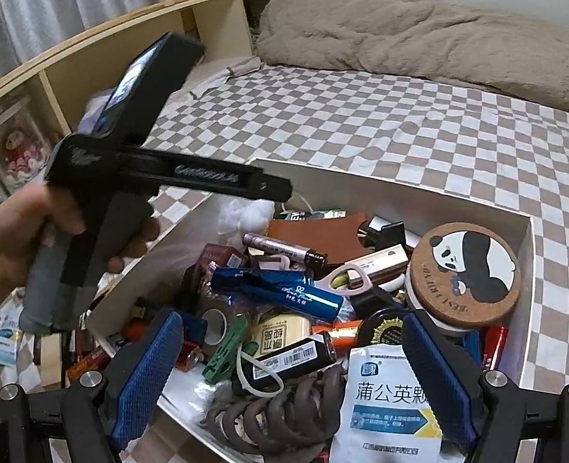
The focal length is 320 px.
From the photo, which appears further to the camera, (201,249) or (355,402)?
(201,249)

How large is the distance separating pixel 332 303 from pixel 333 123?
489mm

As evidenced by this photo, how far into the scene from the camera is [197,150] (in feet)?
2.05

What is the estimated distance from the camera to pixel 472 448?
0.177ft

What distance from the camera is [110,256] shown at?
7.43 inches

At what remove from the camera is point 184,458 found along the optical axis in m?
0.23

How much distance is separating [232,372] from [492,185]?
43.7 cm

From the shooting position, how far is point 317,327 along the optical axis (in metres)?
0.23

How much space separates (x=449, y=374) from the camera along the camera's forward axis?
0.08 metres

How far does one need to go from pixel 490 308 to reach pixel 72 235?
11.32 inches

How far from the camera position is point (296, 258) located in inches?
11.03

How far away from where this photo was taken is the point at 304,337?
0.22 metres

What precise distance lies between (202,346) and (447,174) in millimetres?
418

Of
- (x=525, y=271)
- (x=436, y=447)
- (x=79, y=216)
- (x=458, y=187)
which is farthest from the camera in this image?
(x=458, y=187)

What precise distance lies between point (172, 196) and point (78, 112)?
59.1cm

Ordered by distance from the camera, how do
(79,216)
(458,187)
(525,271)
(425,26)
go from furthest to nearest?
(425,26)
(458,187)
(525,271)
(79,216)

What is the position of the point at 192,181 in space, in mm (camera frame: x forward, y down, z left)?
(171, -28, 51)

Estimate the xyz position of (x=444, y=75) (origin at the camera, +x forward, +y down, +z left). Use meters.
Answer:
(0.709, -0.419, -0.427)

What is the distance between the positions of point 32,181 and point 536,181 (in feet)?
3.49

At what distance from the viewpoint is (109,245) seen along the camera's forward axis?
7.32 inches

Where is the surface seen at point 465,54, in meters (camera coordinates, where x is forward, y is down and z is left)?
(0.654, -0.468, -0.476)

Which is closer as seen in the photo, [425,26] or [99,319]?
[99,319]

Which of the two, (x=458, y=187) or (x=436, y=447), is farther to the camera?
(x=458, y=187)
